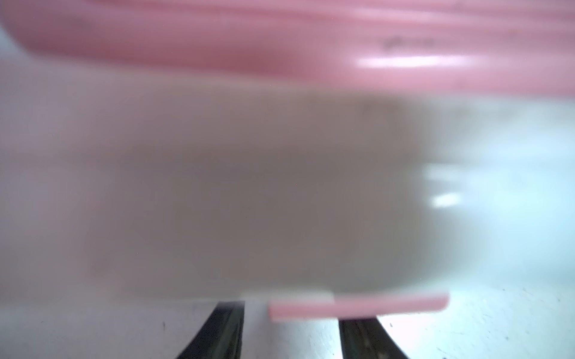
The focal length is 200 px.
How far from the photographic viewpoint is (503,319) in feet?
0.412

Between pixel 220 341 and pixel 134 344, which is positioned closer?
pixel 220 341

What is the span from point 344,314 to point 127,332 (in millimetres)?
126

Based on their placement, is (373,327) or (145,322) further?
(145,322)

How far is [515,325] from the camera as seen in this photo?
0.409ft

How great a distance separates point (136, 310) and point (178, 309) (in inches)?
0.94

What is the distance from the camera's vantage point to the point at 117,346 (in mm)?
113

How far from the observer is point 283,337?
0.119 metres

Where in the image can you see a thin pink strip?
(388, 303)

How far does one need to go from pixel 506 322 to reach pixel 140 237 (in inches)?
9.25

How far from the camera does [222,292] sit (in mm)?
125

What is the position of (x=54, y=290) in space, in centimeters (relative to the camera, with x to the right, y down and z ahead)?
(-13.9, 6.3, 11.9)

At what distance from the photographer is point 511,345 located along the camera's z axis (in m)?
0.122

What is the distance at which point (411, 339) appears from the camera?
122mm

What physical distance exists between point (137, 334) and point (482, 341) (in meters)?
0.204

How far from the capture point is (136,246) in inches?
4.94

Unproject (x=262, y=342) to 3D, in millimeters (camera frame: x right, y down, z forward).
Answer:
(-16, 91, 118)
